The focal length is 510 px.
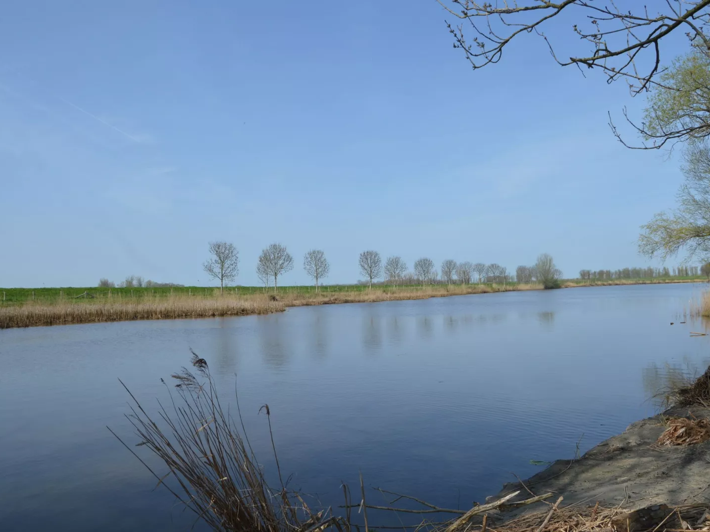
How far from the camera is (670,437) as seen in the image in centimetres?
412

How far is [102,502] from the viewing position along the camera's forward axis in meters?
4.15

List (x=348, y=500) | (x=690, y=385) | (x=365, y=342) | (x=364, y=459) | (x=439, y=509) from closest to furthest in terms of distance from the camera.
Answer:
(x=439, y=509) < (x=348, y=500) < (x=364, y=459) < (x=690, y=385) < (x=365, y=342)

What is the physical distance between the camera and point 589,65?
9.99 feet

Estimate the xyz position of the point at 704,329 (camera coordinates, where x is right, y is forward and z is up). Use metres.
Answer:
(10.32, 15.09, -1.88)

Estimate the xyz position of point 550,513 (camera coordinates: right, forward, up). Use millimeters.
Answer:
(831, 2181, -1058)

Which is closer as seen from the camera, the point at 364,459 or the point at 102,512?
the point at 102,512

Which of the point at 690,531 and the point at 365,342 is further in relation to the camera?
the point at 365,342

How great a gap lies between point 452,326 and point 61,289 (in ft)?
133

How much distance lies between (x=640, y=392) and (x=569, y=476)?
14.0 feet

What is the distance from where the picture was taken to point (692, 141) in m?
5.31

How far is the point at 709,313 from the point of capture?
62.9 ft

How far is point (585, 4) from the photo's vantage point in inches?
116

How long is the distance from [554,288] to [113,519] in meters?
73.8

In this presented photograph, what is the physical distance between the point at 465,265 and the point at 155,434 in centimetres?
7204

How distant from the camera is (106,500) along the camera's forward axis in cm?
419

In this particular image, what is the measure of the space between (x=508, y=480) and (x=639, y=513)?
86.3 inches

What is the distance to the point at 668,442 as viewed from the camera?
4.08 meters

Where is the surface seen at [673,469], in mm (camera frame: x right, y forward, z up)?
(2096, 3364, -1342)

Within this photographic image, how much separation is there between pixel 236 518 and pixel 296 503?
3.85 feet

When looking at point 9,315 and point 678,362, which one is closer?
point 678,362

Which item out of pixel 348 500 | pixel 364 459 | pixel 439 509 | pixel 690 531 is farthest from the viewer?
pixel 364 459

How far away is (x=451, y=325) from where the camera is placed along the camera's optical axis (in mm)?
18653
